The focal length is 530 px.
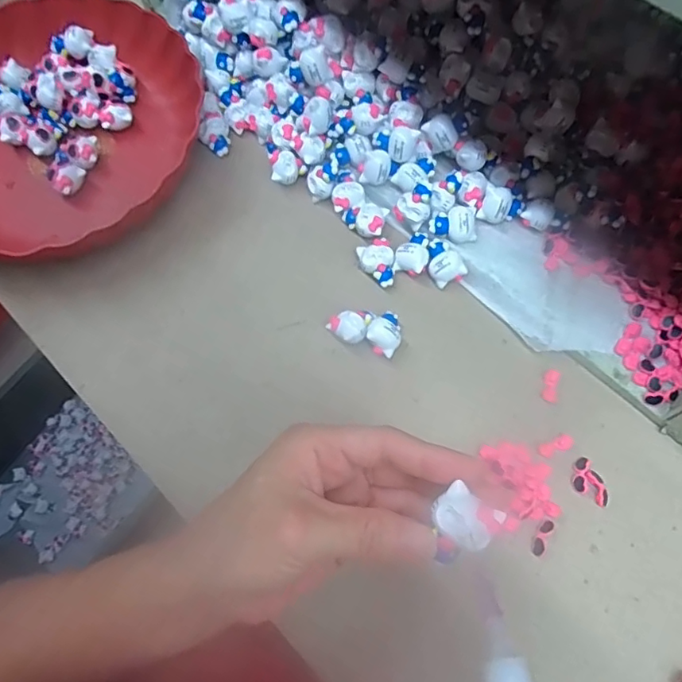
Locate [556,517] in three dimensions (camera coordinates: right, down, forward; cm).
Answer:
(13.9, 11.5, 33.9)

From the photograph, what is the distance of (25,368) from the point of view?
981 millimetres

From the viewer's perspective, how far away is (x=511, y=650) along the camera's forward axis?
12.36 inches

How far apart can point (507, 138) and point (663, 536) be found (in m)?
0.305

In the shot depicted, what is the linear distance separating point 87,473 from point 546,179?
39.24 inches

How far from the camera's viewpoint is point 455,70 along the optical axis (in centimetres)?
39.9

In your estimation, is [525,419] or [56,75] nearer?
[525,419]

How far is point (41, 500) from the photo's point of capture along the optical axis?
104.2 centimetres

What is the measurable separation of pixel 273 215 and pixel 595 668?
383mm

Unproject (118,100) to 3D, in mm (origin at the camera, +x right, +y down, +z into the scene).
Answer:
(-188, -202, 464)

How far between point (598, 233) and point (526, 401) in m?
0.133

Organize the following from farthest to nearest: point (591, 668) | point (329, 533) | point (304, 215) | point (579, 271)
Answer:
point (304, 215)
point (579, 271)
point (591, 668)
point (329, 533)

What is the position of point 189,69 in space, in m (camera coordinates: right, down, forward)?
(-0.124, -0.223, 0.452)

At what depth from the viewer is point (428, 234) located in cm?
40.6

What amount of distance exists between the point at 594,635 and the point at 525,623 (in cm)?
4.2

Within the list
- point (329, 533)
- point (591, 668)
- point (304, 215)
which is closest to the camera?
point (329, 533)

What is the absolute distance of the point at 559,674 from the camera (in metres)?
0.311

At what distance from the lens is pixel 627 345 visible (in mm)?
367

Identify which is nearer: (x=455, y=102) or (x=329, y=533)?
(x=329, y=533)

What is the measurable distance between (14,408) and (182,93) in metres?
0.776

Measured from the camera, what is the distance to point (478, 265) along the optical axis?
0.398 m

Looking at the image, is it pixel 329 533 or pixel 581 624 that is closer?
pixel 329 533

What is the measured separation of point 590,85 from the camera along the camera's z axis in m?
0.409
